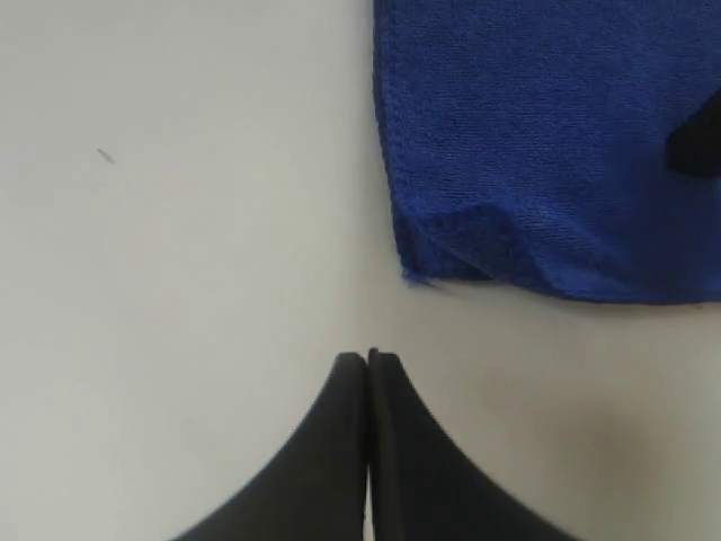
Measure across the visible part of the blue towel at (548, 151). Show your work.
Actual size ≈ 10.7 cm
Edges: (383, 151), (665, 151)
Size in pixels = 665 - 383 = 282 px
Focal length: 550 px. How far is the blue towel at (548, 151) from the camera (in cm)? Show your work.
Distance from the camera = focal length × actual size / size in pixels = 550 × 10.7 / 282 = 20.9 cm
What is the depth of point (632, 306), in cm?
20.8
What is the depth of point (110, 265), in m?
0.18
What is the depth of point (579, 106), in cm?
20.5
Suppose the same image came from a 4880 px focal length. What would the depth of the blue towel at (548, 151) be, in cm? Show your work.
Distance from the camera = focal length × actual size / size in pixels = 4880 × 10.7 / 282 = 185.2 cm
